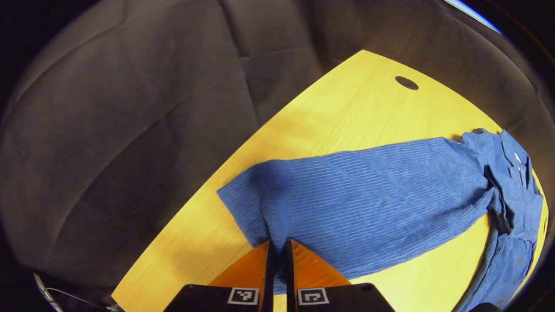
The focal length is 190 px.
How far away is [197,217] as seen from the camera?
0.536 ft

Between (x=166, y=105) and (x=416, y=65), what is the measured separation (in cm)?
67.9

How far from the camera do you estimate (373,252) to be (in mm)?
129

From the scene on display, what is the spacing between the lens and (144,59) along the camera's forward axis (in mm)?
302

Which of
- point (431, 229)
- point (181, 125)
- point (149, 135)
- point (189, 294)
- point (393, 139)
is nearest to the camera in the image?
point (189, 294)

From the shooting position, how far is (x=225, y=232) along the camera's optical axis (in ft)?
0.50

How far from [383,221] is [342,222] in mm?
42

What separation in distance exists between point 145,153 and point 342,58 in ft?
2.19

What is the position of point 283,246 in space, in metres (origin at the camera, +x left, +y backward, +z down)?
(-0.005, -0.134, 0.081)

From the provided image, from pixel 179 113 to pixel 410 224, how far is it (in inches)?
21.73

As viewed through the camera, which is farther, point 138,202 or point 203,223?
point 138,202

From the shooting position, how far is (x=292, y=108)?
0.26m

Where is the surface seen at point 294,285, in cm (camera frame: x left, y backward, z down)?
(-0.9, -7.4, 7.3)

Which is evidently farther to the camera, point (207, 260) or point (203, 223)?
point (203, 223)

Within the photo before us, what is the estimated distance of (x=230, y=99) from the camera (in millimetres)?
581

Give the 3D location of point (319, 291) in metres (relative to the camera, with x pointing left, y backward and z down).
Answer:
(-0.020, -0.064, 0.069)

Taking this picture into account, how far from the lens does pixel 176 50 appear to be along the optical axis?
0.35 m

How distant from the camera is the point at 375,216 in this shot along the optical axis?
152 mm

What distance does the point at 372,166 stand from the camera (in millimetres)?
188

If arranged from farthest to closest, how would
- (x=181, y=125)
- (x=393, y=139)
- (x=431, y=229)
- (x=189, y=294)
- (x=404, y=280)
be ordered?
(x=181, y=125), (x=393, y=139), (x=431, y=229), (x=404, y=280), (x=189, y=294)

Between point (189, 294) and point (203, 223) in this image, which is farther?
point (203, 223)

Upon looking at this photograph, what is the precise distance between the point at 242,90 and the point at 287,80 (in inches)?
6.89

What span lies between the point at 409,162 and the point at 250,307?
0.746 ft
